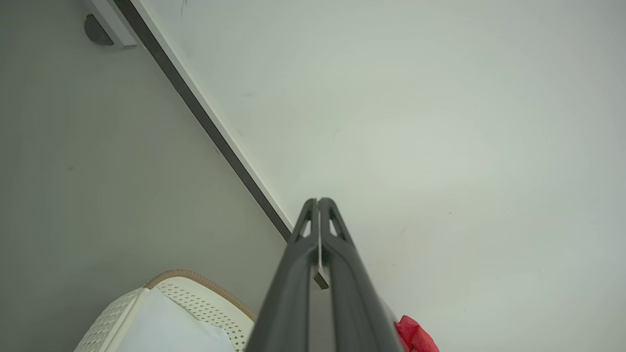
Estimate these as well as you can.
### I'd like the distance from the camera to the spot at pixel column 129, row 105. In millimeters, please.
535

### Give the 3D distance separating the spot at pixel column 461, row 188 and the spot at pixel column 253, row 42. In millimeters, please.
720

### How far from the camera would you say the spot at pixel column 75, row 285 is, in millimeters?
355

### Out of the spot at pixel column 461, row 188 and the spot at pixel column 253, row 42, which one is the farther away?
spot at pixel column 461, row 188

### How far does the spot at pixel column 492, row 251 lie from the point of view of this shot, in millimeters?
820

### How far off is the spot at pixel column 174, row 108 from whoever took this picture, in millimeters?
655

### What's the spatial distance between the spot at pixel column 571, row 195 and the spot at pixel column 75, row 285, in millimeters?
1198

### Could you estimate how far the spot at pixel column 571, row 195 is from the camera, in millimeters?
671

